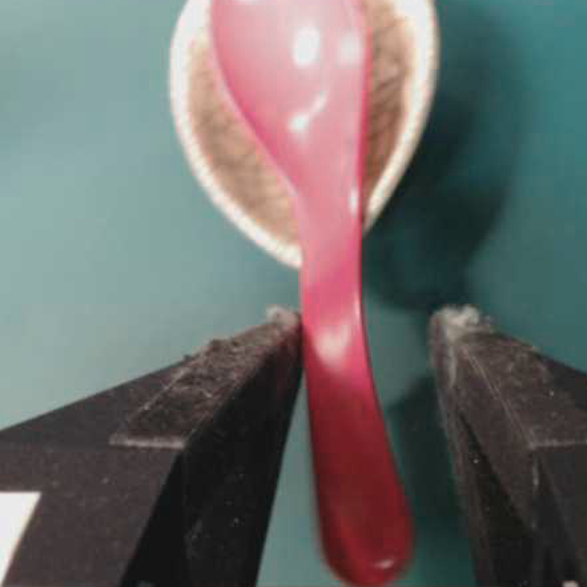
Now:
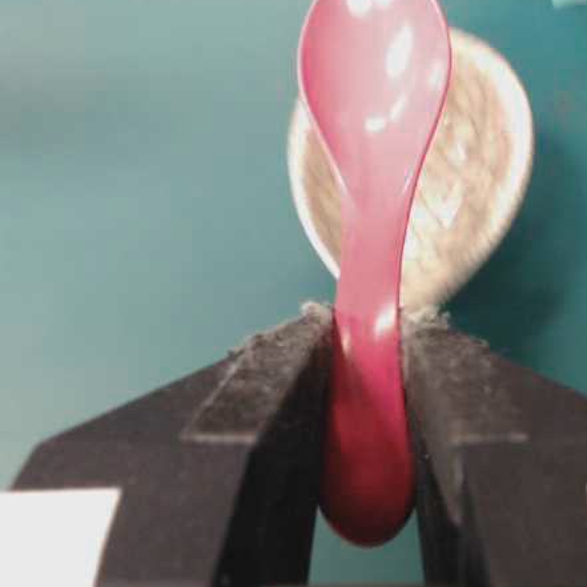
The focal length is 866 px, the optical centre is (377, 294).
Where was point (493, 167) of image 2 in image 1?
[396, 60]
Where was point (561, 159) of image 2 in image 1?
[480, 23]
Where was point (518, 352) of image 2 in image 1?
[466, 267]
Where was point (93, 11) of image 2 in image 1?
out of view
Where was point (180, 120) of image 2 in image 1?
[58, 73]
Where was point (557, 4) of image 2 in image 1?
out of view
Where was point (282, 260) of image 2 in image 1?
[197, 214]
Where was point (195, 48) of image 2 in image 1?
out of view
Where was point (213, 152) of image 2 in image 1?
[100, 103]
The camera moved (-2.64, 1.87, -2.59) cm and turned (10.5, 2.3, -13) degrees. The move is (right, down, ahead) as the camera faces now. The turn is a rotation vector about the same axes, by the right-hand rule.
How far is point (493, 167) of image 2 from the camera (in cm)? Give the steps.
In image 1: (396, 60)
Lens distortion: small
Without the rotation = (396, 60) rotated by (-10.5, -2.3, 13) degrees = (394, 229)
Parallax in x = 394 - 493 = -99 px
Pixels from centre = 394 - 377 = 17 px
Depth = (focal length * move right - pixels from centre * move ahead) / parallax = (866 * (-2.64) - 17 * (-2.59)) / (-99) = (-2286.24 - (-44.03)) / (-99) = -2242.21 / (-99) = 22.6 cm
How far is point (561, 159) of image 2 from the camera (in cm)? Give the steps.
In image 1: (480, 23)
Lens distortion: small
Without the rotation = (480, 23) rotated by (-10.5, -2.3, 13) degrees = (480, 214)
Parallax in x = 480 - 561 = -81 px
Pixels from centre = 480 - 377 = 103 px
Depth = (focal length * move right - pixels from centre * move ahead) / parallax = (866 * (-2.64) - 103 * (-2.59)) / (-81) = (-2286.24 - (-266.77)) / (-81) = -2019.47 / (-81) = 24.9 cm
